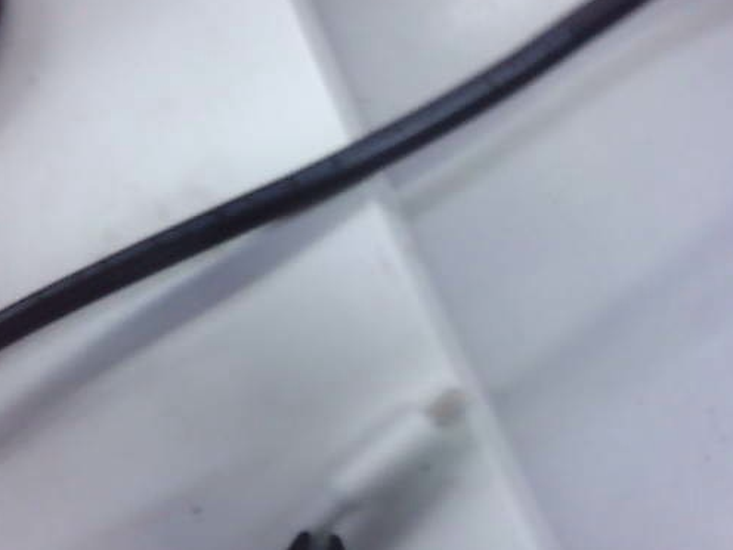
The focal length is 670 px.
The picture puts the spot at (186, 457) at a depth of 12 cm.
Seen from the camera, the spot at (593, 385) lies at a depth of 16 cm.
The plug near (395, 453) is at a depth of 11 cm.
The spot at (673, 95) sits 17 cm from the camera.
